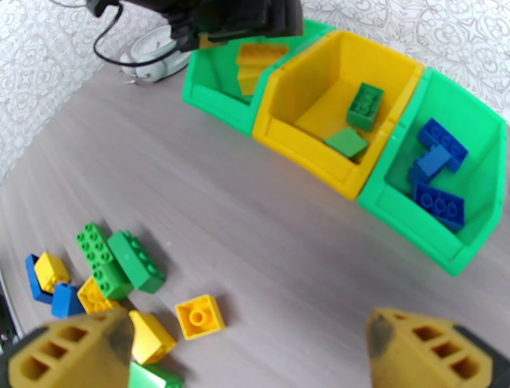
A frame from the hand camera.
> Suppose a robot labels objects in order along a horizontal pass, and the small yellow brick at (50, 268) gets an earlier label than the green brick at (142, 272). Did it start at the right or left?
left
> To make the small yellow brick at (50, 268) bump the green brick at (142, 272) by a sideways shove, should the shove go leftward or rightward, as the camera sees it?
rightward
